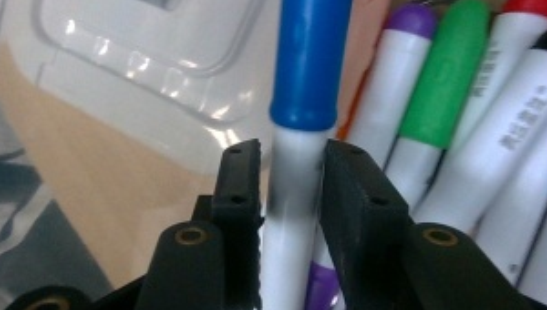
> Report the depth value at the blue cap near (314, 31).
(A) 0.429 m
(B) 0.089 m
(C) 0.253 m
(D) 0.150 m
B
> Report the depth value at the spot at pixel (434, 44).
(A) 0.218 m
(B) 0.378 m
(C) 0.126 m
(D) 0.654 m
C
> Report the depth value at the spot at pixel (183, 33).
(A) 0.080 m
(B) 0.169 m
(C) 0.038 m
B
